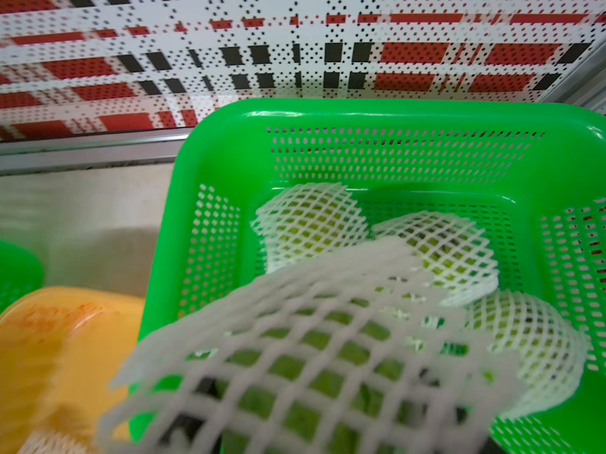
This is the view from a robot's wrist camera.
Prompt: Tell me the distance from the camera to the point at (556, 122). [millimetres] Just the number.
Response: 207

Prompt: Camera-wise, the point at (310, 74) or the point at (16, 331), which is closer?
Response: point at (16, 331)

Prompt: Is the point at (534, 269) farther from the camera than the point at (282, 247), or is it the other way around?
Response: point at (534, 269)

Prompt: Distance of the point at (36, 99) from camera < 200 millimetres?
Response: No.

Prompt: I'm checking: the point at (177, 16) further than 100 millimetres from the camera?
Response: Yes.

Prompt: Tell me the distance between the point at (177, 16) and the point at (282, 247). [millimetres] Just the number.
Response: 225

